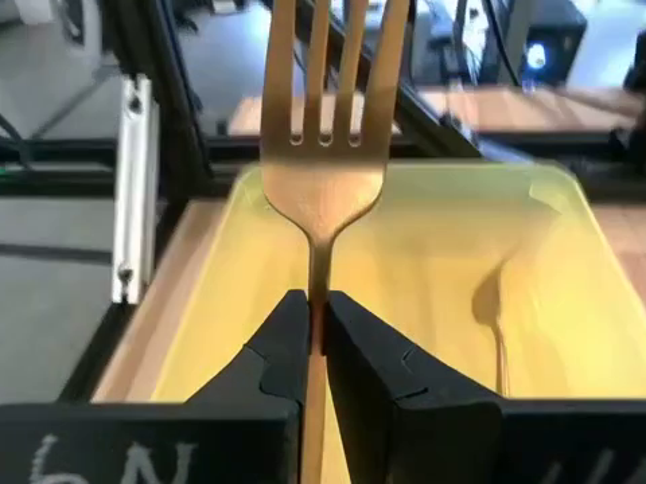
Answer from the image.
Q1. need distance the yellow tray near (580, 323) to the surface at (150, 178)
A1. 27.5 cm

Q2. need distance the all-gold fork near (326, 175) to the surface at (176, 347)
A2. 12.2 cm

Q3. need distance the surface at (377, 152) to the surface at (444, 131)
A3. 22.0 cm

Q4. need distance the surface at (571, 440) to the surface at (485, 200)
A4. 24.3 cm

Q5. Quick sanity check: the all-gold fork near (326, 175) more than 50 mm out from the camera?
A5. yes

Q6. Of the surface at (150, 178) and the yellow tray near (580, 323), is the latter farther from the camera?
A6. no

